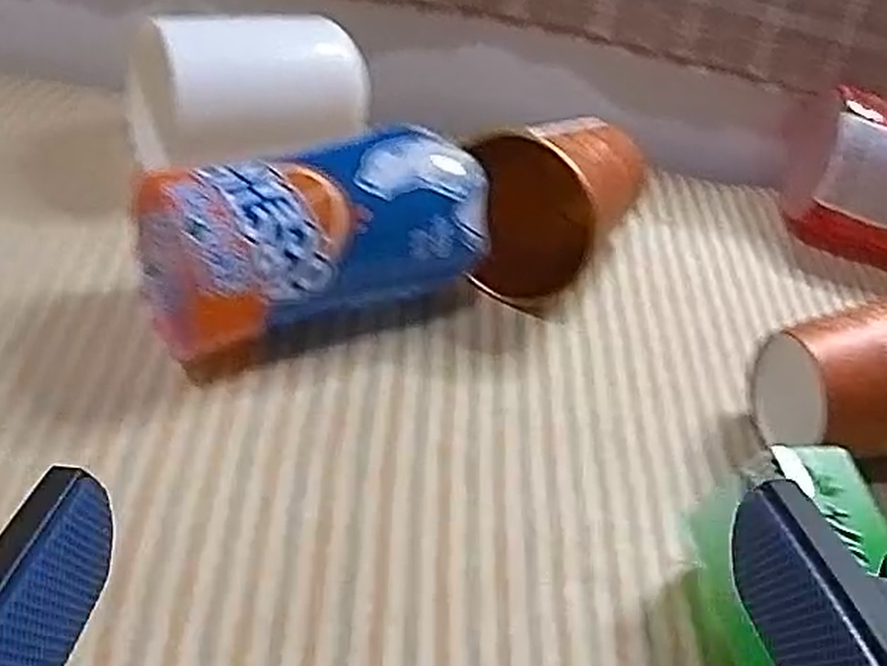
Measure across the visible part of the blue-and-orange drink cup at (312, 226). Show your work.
Real span ≈ 5.6 cm
Opposite edges: (299, 154), (328, 312)
Apparent span = √((328 - 299)² + (312 - 154)²) = 161 px
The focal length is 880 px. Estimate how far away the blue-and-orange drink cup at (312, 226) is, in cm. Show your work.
Distance = focal length × real span / apparent span = 880 × 5.6 / 161 = 30.6 cm
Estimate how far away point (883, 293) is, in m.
0.428
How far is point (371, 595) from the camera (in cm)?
24.2
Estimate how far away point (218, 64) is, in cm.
35.4
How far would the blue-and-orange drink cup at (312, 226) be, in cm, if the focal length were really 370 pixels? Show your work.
Distance = focal length × real span / apparent span = 370 × 5.6 / 161 = 12.9 cm
